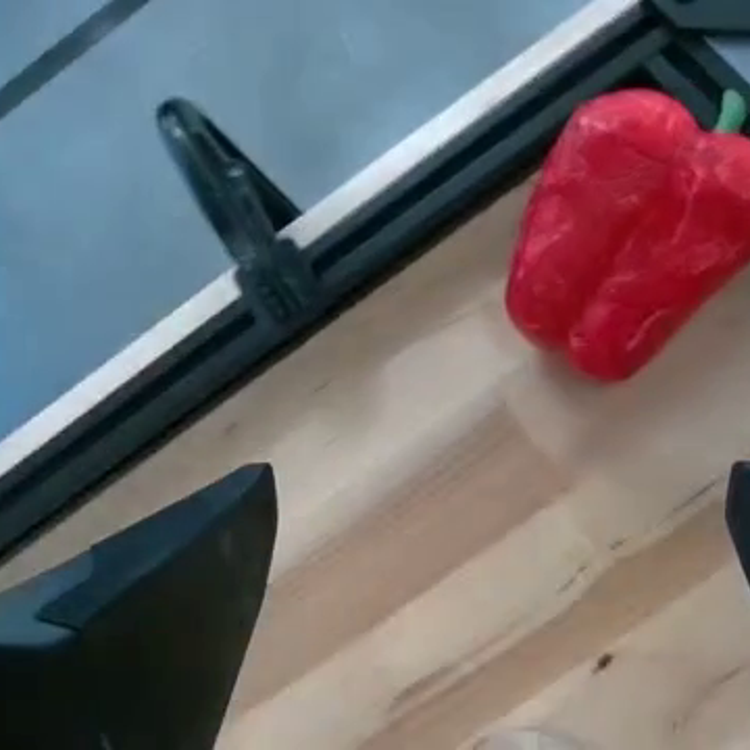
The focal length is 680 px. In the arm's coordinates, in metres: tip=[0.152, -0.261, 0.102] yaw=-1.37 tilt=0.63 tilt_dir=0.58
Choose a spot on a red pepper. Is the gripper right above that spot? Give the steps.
Red pepper: pixel (648, 198)
Going straight down, the gripper lands at: (578, 511)
Error right in the image ≈ 0.026 m
Error up in the image ≈ 0.078 m
Image right, in the arm's axes = (cos(yaw), sin(yaw)) = (cos(-1.37), sin(-1.37)) = (0.199, -0.980)
Image up, in the arm's axes = (-sin(yaw), cos(yaw)) = (0.980, 0.199)
Move = error right × image right + error up × image up = 0.026 × (0.199, -0.980) + 0.078 × (0.980, 0.199) = (0.082, -0.010) m
Goal = tip + move = (0.152, -0.261) + (0.082, -0.010) = (0.234, -0.271) m
Distance to move = √(0.082² + (-0.010)²) = 0.083 m
Lined up (within 0.02 m)? 0.083 ≥ 0.02, so no
